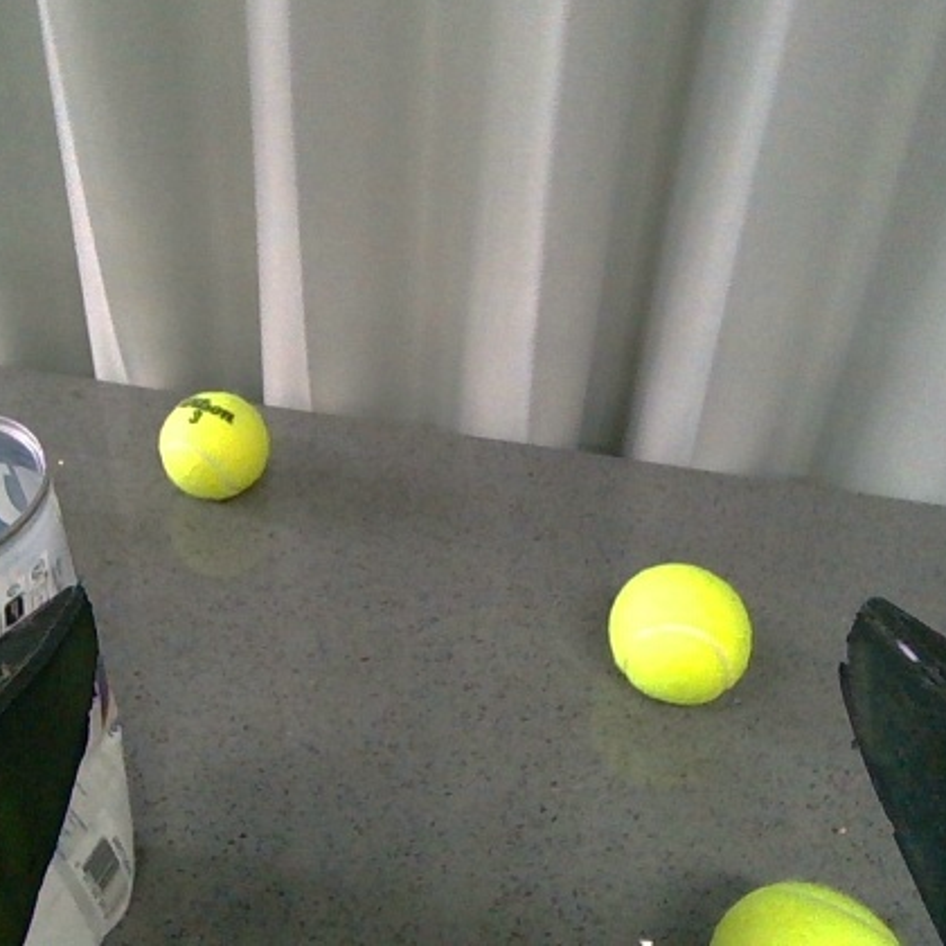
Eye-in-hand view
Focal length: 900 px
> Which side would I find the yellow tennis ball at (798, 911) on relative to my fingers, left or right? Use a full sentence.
In the photo, the yellow tennis ball at (798, 911) is found to the right of the gripper.
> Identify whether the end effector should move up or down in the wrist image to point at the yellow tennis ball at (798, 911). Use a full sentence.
Aiming the end effector at the yellow tennis ball at (798, 911) requires, in the camera image, a move down.
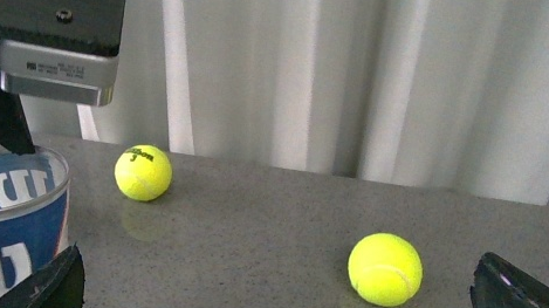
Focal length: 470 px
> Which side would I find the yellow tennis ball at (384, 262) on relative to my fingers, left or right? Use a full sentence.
In the photo, the yellow tennis ball at (384, 262) is found to the right of the gripper.
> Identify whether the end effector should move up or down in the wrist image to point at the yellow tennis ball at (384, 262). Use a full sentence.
Aiming the end effector at the yellow tennis ball at (384, 262) requires, in the camera image, a move down.
